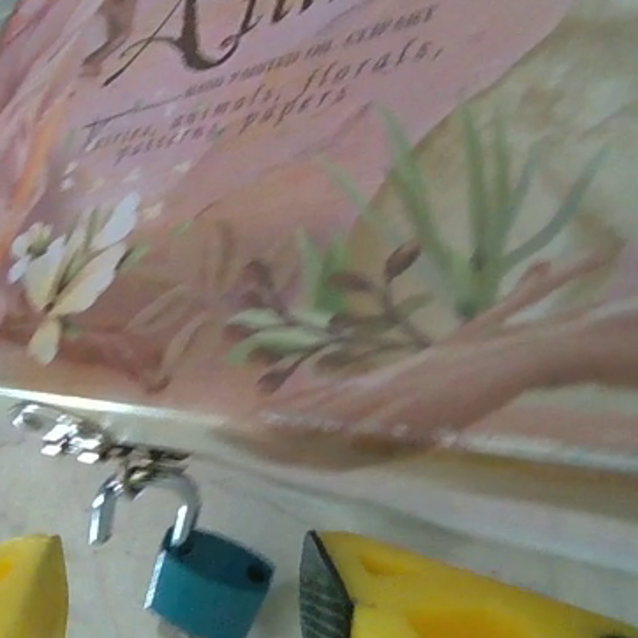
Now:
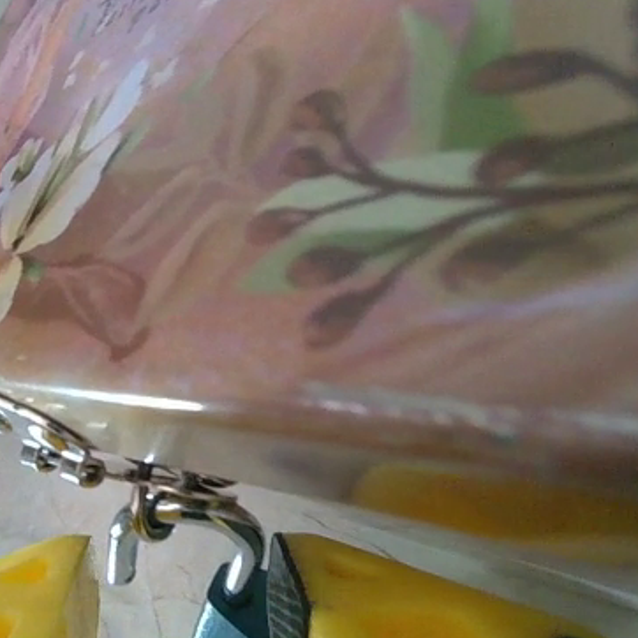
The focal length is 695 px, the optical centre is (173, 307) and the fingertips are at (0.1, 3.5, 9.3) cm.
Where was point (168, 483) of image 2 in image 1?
[139, 460]
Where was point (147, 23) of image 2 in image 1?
[132, 163]
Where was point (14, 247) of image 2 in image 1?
[47, 310]
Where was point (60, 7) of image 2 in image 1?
[44, 111]
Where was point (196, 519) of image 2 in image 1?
[156, 484]
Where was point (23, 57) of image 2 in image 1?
[12, 145]
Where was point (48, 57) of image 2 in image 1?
[40, 154]
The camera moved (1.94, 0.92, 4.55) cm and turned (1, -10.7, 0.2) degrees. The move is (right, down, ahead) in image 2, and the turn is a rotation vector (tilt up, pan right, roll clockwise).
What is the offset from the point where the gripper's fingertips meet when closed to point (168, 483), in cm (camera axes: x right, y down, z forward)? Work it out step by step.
Match in image 1: (139, 460)
Lens distortion: small
Without the rotation = (139, 460) rotated by (-1, 10.7, -0.2) degrees = (270, 474)
Disparity in x = 270 − 168 = 102 px
Pixels from centre = 270 − 173 = 97 px
Depth = (focal length × move right − pixels from centre × move ahead) ÷ disparity = (695 × 1.94 − 97 × 4.55) ÷ 102 = (1348.3 − 441.35) ÷ 102 = 906.95 ÷ 102 = 8.9 cm
Right of the camera = (x − centre x) × depth ÷ focal length = (168 − 173) × 8.9 ÷ 695 = -0.1 cm
Down from the camera = (y − centre y) × depth ÷ focal length = (483 − 307) × 8.9 ÷ 695 = 2.3 cm
From the fingertips = (right, down, depth) − fingertips = (-0.1, 2.3, 8.9) − (0.1, 3.5, 9.3) = (-0.2, -1.2, -0.4) cm
Between the fingers? maybe
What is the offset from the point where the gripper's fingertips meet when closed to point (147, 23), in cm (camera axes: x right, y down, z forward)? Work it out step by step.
Match in image 1: (132, 163)
Lens distortion: small
Without the rotation = (132, 163) rotated by (-1, 10.7, -0.2) degrees = (262, 175)
Disparity in y = 175 − 23 = 152 px
Pixels from centre = 175 − 307 = -132 px
Depth = (focal length × move down − pixels from centre × move ahead) ÷ disparity = (695 × 0.92 − (-132) × 4.55) ÷ 152 = (639.4 − (-600.6)) ÷ 152 = 1240 ÷ 152 = 8.2 cm
Right of the camera = (x − centre x) × depth ÷ focal length = (147 − 173) × 8.2 ÷ 695 = -0.3 cm
Down from the camera = (y − centre y) × depth ÷ focal length = (23 − 307) × 8.2 ÷ 695 = -3.4 cm
From the fingertips = (right, down, depth) − fingertips = (-0.3, -3.4, 8.2) − (0.1, 3.5, 9.3) = (-0.4, -6.9, -1.1) cm
Between the fingers? no
